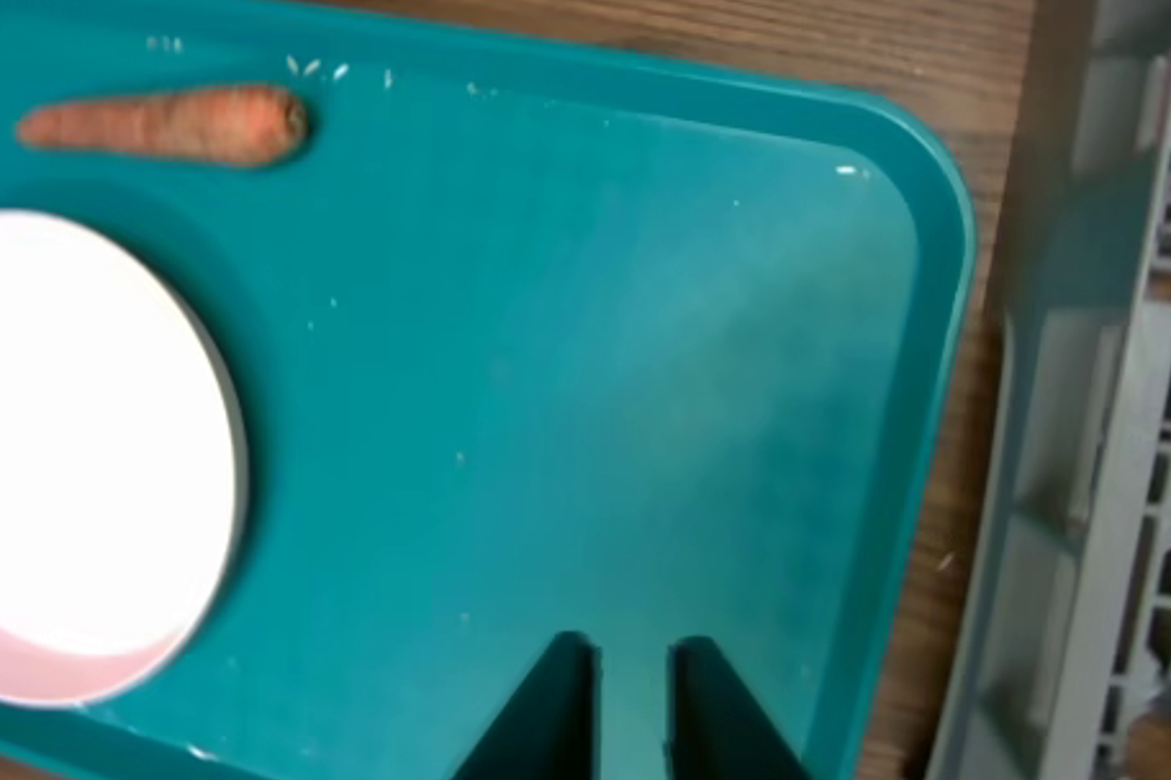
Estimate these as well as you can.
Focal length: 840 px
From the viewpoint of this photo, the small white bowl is 32.7 cm away.
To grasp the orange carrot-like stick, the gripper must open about 2.2 cm.
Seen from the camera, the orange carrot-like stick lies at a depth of 27.7 cm.
